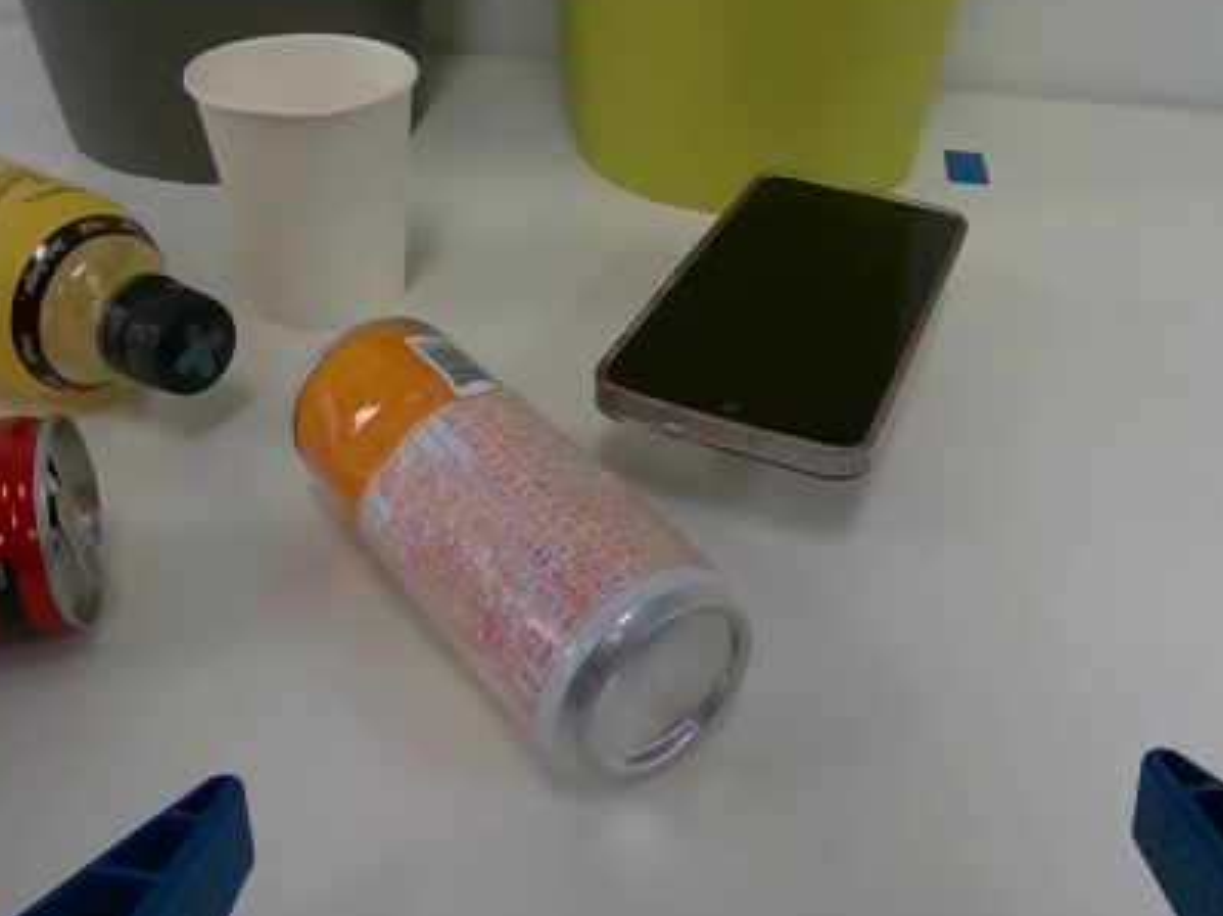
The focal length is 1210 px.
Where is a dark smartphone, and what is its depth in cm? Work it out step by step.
Position in the image: (786, 323)
Edge pixels: (666, 279), (915, 355)
Span in the image = √((915 − 666)² + (355 − 279)²) = 260 px
Actual span ≈ 8.1 cm
Depth = focal length × actual span ÷ span in the image = 1210 × 8.1 ÷ 260 = 37.7 cm
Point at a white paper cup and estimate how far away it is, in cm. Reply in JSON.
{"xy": [304, 173], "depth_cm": 37.1}
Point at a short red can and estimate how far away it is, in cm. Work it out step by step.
Position in the image: (19, 525)
Edge pixels: (33, 418), (33, 638)
Span in the image = 638 − 418 = 220 px
Actual span ≈ 5.2 cm
Depth = focal length × actual span ÷ span in the image = 1210 × 5.2 ÷ 220 = 28.6 cm
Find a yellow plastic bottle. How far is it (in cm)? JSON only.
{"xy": [56, 289], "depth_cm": 33.7}
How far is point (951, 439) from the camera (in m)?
0.382
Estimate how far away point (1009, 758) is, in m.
0.280
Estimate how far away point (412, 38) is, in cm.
55.1
